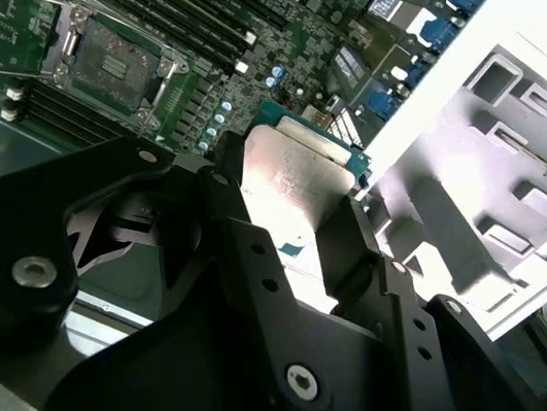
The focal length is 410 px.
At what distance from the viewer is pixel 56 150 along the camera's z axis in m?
0.35

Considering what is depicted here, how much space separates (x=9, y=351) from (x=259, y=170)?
100 mm

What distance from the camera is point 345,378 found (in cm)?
7.8

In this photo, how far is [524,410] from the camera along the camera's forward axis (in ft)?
0.29

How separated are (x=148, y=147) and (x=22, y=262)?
0.05 meters

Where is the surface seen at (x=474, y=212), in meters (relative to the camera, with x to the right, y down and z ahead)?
(0.199, 0.007, 0.410)

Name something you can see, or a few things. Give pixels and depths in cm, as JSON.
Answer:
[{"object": "dark square socket", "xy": [116, 61], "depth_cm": 31.8}, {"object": "cpu", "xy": [293, 177], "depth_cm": 15.1}]

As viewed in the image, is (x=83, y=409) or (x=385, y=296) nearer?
(x=83, y=409)

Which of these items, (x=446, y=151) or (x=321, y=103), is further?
(x=446, y=151)

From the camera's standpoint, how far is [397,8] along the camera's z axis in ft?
1.00

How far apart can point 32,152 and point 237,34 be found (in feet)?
0.64

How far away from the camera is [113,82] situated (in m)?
0.33

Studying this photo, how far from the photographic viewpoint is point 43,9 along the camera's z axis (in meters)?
0.30

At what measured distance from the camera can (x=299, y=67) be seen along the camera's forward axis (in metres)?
0.32

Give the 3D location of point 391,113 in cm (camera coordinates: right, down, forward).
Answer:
(5.4, -4.2, 19.0)

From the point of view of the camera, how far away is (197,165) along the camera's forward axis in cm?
12.7

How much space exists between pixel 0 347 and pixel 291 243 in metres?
0.12

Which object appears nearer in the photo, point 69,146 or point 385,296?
point 385,296
